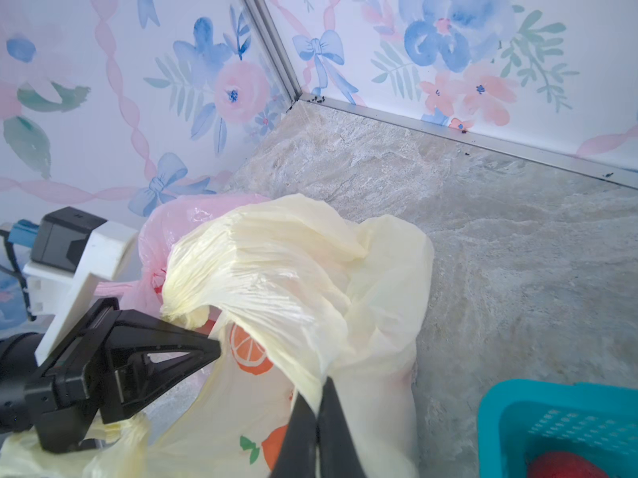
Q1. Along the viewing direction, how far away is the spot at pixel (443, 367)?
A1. Around 0.312 metres.

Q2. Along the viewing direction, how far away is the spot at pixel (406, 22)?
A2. Around 0.399 metres.

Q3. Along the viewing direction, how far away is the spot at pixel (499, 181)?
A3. Around 0.394 metres.

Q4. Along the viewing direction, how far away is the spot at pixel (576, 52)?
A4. Around 0.295 metres.

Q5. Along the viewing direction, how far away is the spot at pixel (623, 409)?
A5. Around 0.178 metres.

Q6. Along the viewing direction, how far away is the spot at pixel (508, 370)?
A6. Around 0.290 metres.

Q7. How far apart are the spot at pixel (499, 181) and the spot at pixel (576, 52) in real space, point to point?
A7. Around 0.153 metres.

